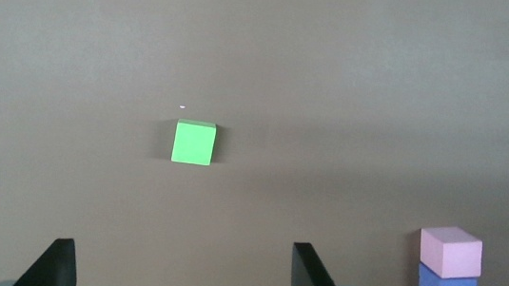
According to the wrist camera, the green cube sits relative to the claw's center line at 0.005 meters up.
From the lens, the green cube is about 0.561 meters away.
